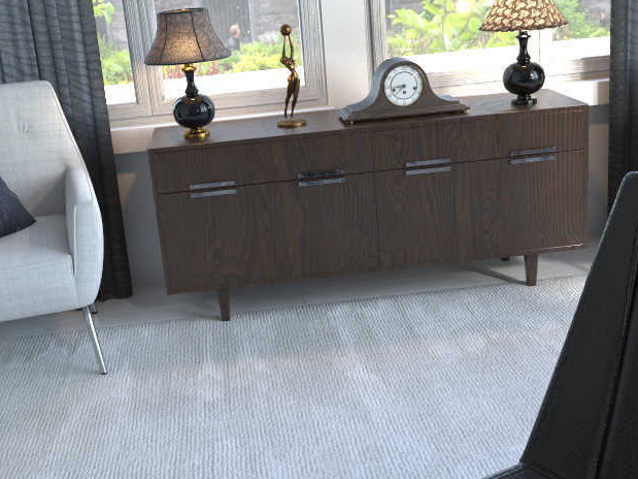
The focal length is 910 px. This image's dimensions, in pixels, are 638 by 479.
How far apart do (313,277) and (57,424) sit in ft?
3.14

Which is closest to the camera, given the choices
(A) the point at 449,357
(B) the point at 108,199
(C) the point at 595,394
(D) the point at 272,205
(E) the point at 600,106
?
(C) the point at 595,394

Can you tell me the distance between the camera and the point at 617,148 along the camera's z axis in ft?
10.9

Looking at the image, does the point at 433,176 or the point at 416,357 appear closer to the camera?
the point at 416,357

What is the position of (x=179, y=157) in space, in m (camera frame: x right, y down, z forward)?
(-0.43, -0.25, 2.81)

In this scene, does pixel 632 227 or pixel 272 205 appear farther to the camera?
pixel 272 205

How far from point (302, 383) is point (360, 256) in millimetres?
583

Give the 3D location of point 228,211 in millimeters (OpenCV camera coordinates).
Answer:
(-287, -90, 2882)

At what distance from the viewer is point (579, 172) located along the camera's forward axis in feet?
9.78

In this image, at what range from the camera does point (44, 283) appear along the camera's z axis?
2.58 metres

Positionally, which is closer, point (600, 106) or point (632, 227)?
point (632, 227)

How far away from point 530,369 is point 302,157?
0.94m

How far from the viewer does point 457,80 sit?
3339 mm

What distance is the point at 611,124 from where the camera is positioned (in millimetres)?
3320

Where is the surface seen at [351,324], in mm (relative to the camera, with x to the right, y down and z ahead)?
(105, 271, 2924)

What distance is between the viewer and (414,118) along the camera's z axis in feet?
9.61

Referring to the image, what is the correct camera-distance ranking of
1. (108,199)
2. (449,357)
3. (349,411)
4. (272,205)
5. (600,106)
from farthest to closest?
(600,106) → (108,199) → (272,205) → (449,357) → (349,411)

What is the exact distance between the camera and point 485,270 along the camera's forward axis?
3.30m

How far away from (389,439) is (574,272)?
1.29 meters

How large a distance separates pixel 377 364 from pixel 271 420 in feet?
1.37

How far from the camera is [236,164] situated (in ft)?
9.32

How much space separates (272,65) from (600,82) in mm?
1188

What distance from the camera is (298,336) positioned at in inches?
113
